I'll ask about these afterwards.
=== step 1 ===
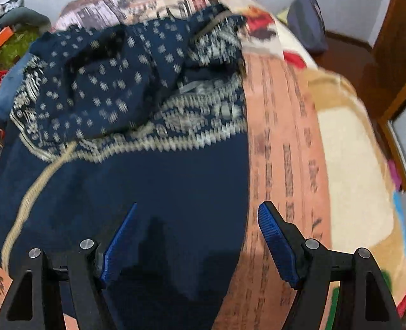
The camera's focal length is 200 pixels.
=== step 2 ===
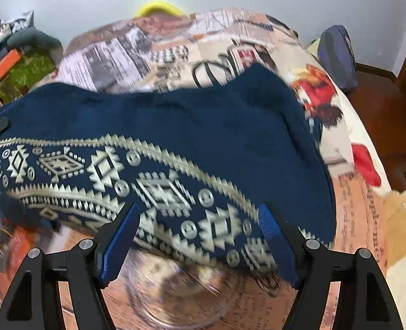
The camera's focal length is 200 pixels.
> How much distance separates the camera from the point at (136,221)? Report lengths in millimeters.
Approximately 103 mm.
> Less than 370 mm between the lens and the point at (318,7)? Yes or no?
No.
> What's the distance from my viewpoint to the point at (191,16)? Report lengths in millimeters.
Approximately 469 mm.
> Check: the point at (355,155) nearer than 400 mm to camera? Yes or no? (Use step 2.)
Yes.
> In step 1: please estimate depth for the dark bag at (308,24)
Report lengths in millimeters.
Approximately 923 mm.
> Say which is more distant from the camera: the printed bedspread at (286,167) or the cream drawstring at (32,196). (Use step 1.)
The printed bedspread.
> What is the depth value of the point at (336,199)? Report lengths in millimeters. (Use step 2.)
Approximately 206 mm.
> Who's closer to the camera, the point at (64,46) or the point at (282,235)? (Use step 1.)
The point at (282,235).
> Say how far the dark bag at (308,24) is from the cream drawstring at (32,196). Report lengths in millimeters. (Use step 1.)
Approximately 1529 mm.
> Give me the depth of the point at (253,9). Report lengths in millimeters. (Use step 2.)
Approximately 908 mm.
